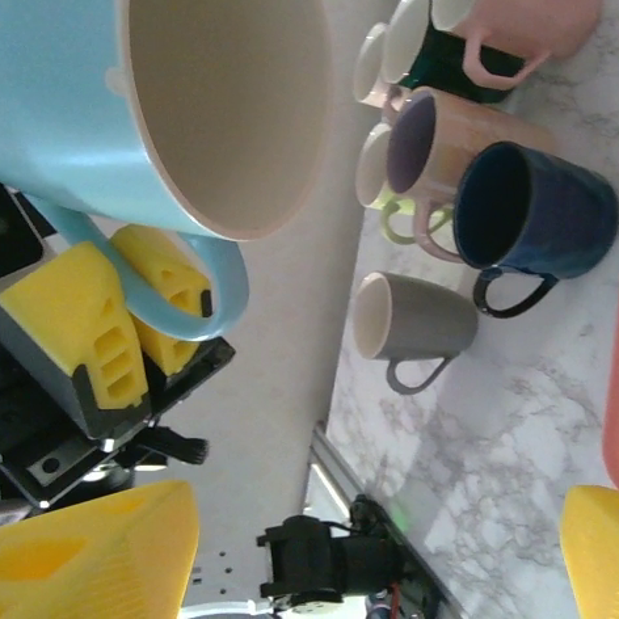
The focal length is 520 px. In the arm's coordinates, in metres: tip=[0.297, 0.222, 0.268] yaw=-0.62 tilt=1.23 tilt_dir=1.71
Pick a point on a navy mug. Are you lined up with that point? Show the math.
Navy mug: pixel (535, 213)
Spot straight below the gripper: right of the picture
Gap right in the picture ≈ -0.122 m
Gap up in the picture ≈ 0.164 m
Picture right, in the arm's axes = (cos(yaw), sin(yaw)) = (cos(-0.62), sin(-0.62)) = (0.814, -0.581)
Picture up, in the arm's axes = (-sin(yaw), cos(yaw)) = (0.581, 0.814)
Move = gap right × picture right + gap up × picture up = -0.122 × (0.814, -0.581) + 0.164 × (0.581, 0.814) = (-0.004, 0.204) m
Goal = tip + move = (0.297, 0.222) + (-0.004, 0.204) = (0.293, 0.426) m
Length of the move = √((-0.004)² + 0.204²) = 0.204 m
Lined up (within 0.02 m)? 0.204 ≥ 0.02, so no
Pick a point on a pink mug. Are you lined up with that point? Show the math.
Pink mug: pixel (535, 25)
Spot straight below the gripper: right of the picture
Gap right in the picture ≈ -0.122 m
Gap up in the picture ≈ 0.327 m
Picture right, in the arm's axes = (cos(yaw), sin(yaw)) = (cos(-0.62), sin(-0.62)) = (0.814, -0.581)
Picture up, in the arm's axes = (-sin(yaw), cos(yaw)) = (0.581, 0.814)
Move = gap right × picture right + gap up × picture up = -0.122 × (0.814, -0.581) + 0.327 × (0.581, 0.814) = (0.091, 0.337) m
Goal = tip + move = (0.297, 0.222) + (0.091, 0.337) = (0.388, 0.559) m
Length of the move = √(0.091² + 0.337²) = 0.349 m
Lined up (within 0.02 m)? 0.349 ≥ 0.02, so no
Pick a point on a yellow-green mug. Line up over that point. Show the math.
Yellow-green mug: pixel (374, 193)
Spot straight below the gripper: right of the picture
Gap right in the picture ≈ -0.316 m
Gap up in the picture ≈ 0.278 m
Picture right, in the arm's axes = (cos(yaw), sin(yaw)) = (cos(-0.62), sin(-0.62)) = (0.814, -0.581)
Picture up, in the arm's axes = (-sin(yaw), cos(yaw)) = (0.581, 0.814)
Move = gap right × picture right + gap up × picture up = -0.316 × (0.814, -0.581) + 0.278 × (0.581, 0.814) = (-0.096, 0.410) m
Goal = tip + move = (0.297, 0.222) + (-0.096, 0.410) = (0.201, 0.632) m
Length of the move = √((-0.096)² + 0.410²) = 0.421 m
Lined up to begin with (within 0.02 m)? 0.421 ≥ 0.02, so no
